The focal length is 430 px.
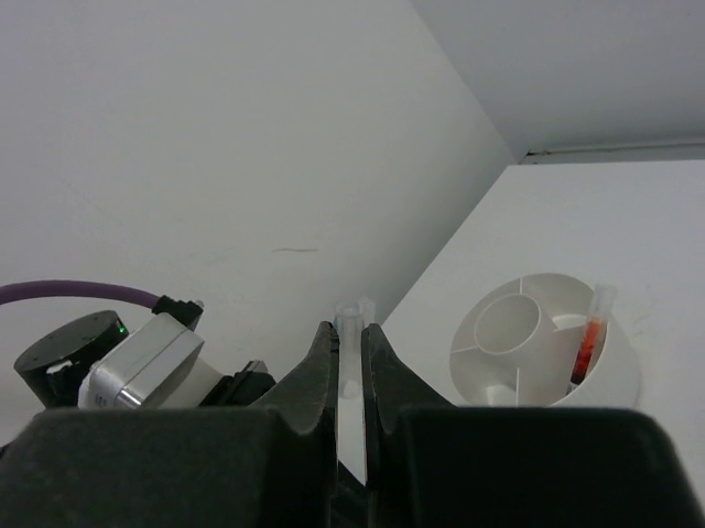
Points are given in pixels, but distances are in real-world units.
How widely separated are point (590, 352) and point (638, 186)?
29.9 cm

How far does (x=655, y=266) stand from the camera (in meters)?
0.438

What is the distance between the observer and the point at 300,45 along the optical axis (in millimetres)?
657

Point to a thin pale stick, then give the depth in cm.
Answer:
(351, 317), 14.0 cm

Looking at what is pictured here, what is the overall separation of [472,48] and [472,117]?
5.10 inches

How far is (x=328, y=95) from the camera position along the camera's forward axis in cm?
69.0

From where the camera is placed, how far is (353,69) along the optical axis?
69.8 centimetres

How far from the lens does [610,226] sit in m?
0.513

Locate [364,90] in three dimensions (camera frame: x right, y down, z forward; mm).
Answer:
(10, -291, 712)

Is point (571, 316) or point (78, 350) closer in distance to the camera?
point (78, 350)

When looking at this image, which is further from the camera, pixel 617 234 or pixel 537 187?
pixel 537 187

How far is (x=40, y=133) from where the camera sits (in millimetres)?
546

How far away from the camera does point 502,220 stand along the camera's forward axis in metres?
0.665

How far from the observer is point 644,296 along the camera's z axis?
425mm

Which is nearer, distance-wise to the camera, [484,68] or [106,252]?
[106,252]

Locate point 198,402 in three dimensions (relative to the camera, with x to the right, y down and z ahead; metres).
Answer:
(-0.082, 0.070, 0.221)

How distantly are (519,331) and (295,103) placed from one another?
0.483 m

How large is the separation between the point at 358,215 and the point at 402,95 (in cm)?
21.9
